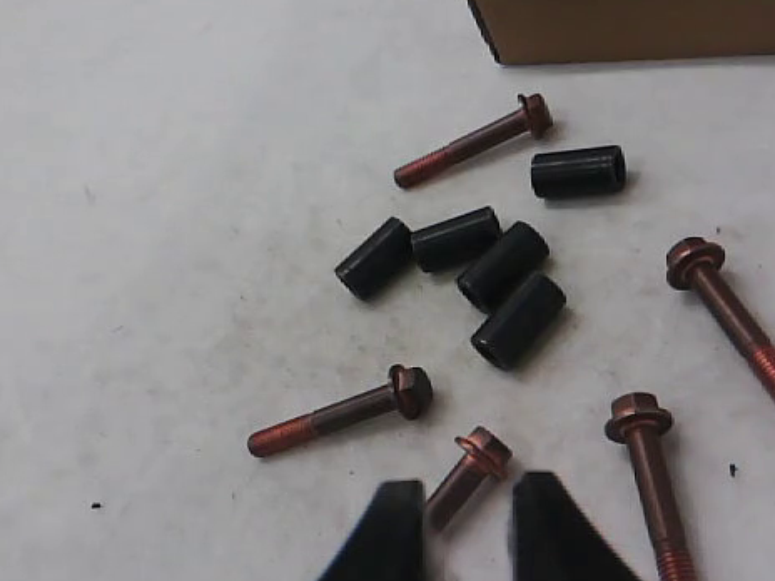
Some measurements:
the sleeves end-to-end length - 3.5 cm
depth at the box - 32.2 cm
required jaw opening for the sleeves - 1.6 cm
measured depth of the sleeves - 29.2 cm
